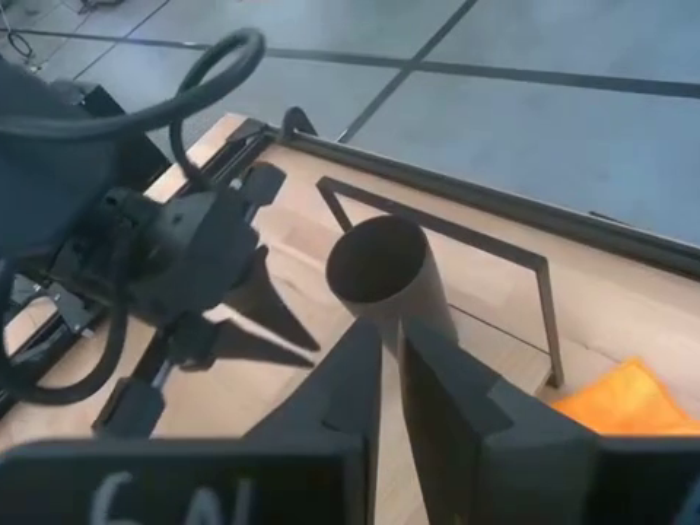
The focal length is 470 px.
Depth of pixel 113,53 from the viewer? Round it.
~165 inches
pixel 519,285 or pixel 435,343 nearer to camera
pixel 435,343
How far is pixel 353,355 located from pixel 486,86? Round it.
~91 inches
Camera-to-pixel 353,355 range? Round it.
~3 inches
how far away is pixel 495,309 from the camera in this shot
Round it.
~19 inches
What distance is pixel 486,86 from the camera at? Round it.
~85 inches
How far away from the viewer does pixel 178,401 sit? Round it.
~22 inches
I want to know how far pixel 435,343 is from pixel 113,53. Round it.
~196 inches
